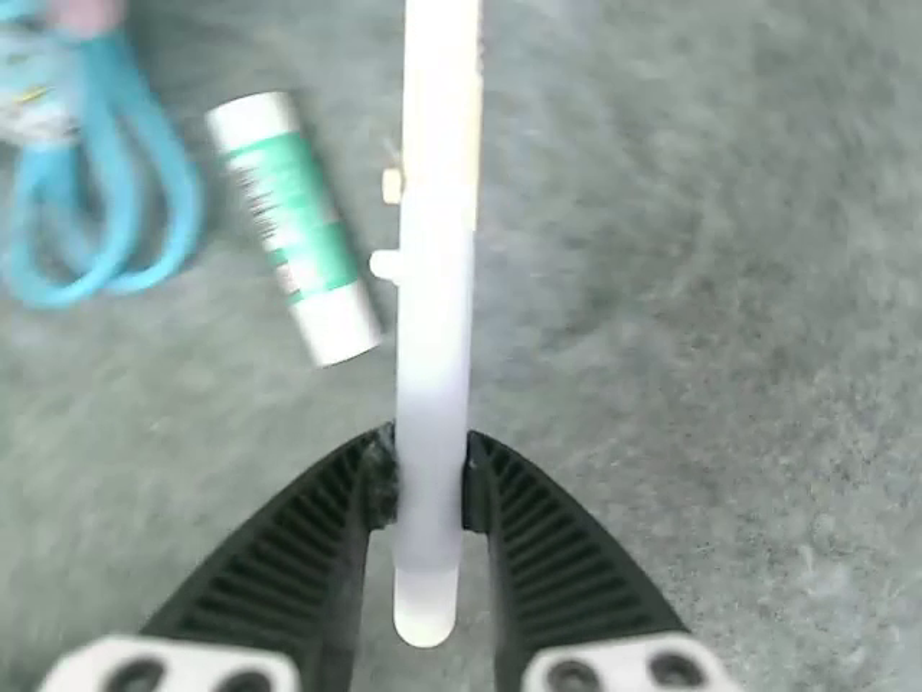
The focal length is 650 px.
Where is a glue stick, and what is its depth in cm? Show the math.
Position in the image: (254, 129)
Edges: (243, 97), (349, 356)
Apparent span = √((349 − 243)² + (356 − 97)²) = 280 px
Physical span ≈ 8.1 cm
Distance = focal length × physical span / apparent span = 650 × 8.1 / 280 = 18.8 cm
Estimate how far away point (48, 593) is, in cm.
22.9
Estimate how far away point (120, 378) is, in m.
0.215
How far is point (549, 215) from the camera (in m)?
0.216
